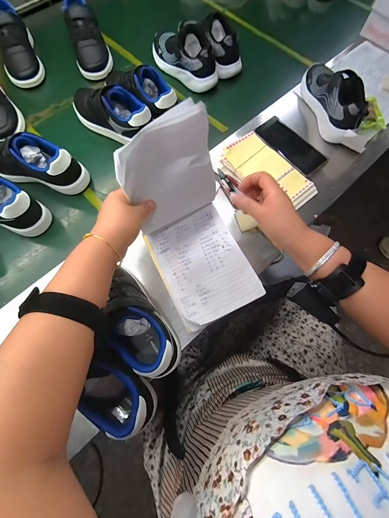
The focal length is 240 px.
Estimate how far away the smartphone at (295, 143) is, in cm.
52.6
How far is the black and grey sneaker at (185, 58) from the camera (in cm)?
60.6
